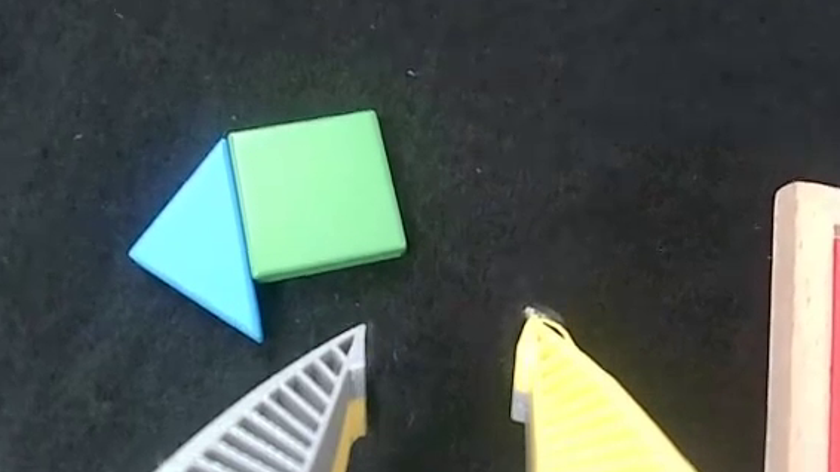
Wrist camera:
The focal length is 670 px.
The physical width of the green square at pixel <321, 212> comes out to 3.4 centimeters.
As far as I can tell, the green square at pixel <321, 212> is 15.2 centimeters from the camera.
Looking through the camera, the small blue triangle at pixel <192, 247> is about 14.8 centimeters away.
